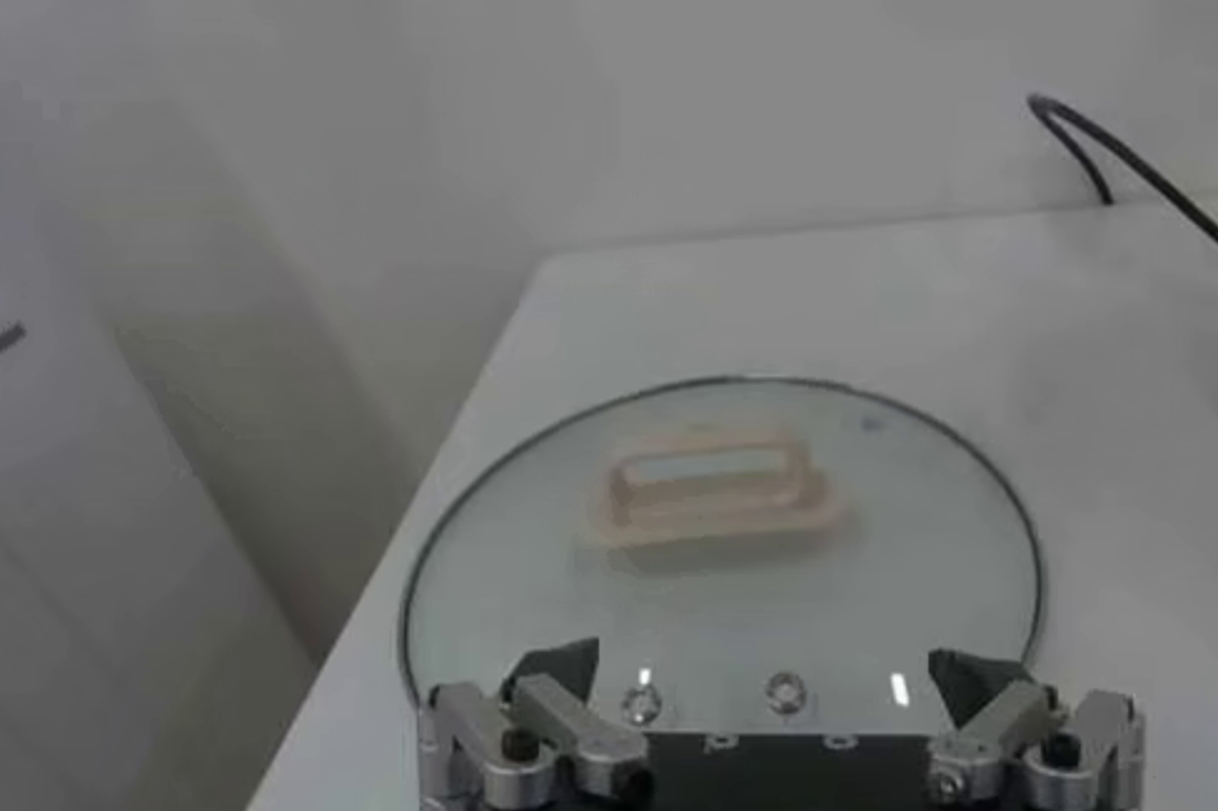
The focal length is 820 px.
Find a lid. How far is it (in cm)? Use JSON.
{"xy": [764, 530], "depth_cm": 34.2}
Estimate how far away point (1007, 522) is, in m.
0.375
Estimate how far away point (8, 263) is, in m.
0.507
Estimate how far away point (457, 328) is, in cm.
71.7
